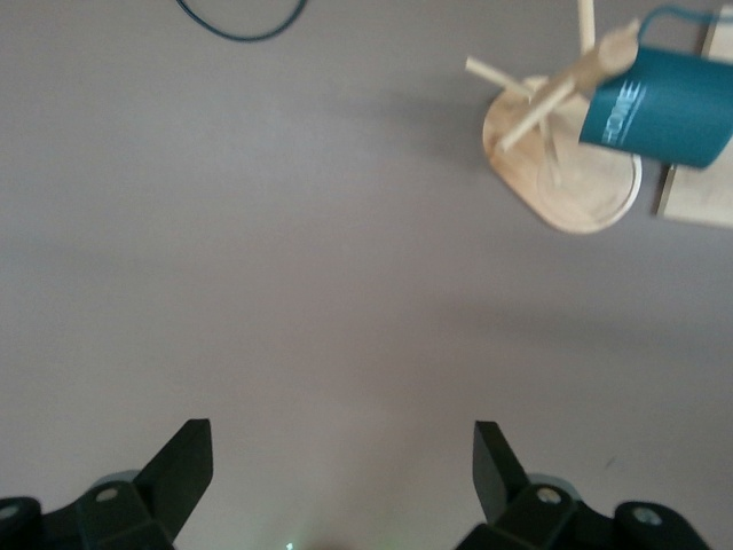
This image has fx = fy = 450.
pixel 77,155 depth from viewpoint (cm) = 62.9
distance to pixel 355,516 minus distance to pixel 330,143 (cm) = 11.7
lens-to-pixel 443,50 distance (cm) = 55.5
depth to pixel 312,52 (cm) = 57.1
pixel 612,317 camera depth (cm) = 60.3
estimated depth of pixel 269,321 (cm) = 65.3
